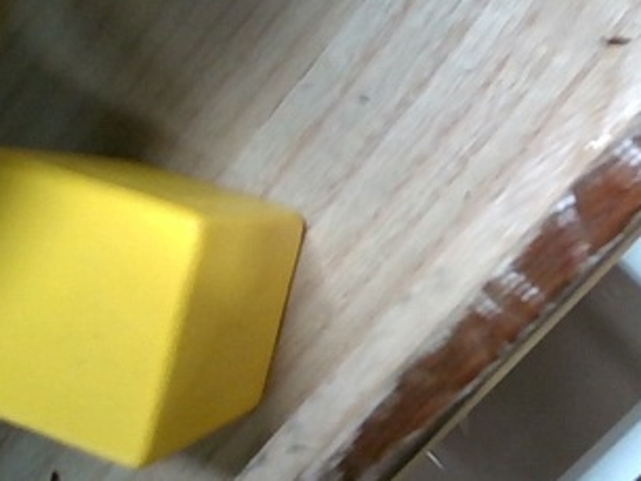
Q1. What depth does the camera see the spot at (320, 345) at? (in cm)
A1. Close to 17.9 centimeters.

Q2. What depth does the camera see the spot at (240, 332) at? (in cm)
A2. Close to 16.0 centimeters.

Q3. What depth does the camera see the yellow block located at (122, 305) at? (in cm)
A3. Close to 13.7 centimeters.

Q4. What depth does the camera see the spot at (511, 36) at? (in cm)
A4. Close to 16.1 centimeters.

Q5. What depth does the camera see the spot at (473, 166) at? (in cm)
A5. Close to 16.5 centimeters.

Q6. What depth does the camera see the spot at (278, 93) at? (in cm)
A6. Close to 17.8 centimeters.

